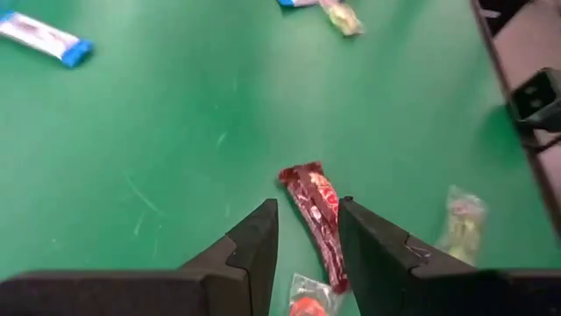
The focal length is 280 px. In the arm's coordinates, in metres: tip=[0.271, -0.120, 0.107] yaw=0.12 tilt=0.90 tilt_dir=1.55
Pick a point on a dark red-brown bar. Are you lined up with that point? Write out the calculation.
Dark red-brown bar: pixel (317, 211)
Spot straight below the gripper: (271, 265)
Error right in the picture ≈ 0.031 m
Error up in the picture ≈ 0.035 m
Picture right, in the arm's axes = (cos(yaw), sin(yaw)) = (cos(0.12), sin(0.12)) = (0.993, 0.120)
Picture up, in the arm's axes = (-sin(yaw), cos(yaw)) = (-0.120, 0.993)
Move = error right × picture right + error up × picture up = 0.031 × (0.993, 0.120) + 0.035 × (-0.120, 0.993) = (0.027, 0.038) m
Goal = tip + move = (0.271, -0.120) + (0.027, 0.038) = (0.298, -0.082) m
Length of the move = √(0.027² + 0.038²) = 0.047 m
Lined up (within 0.02 m)? 0.047 ≥ 0.02, so no
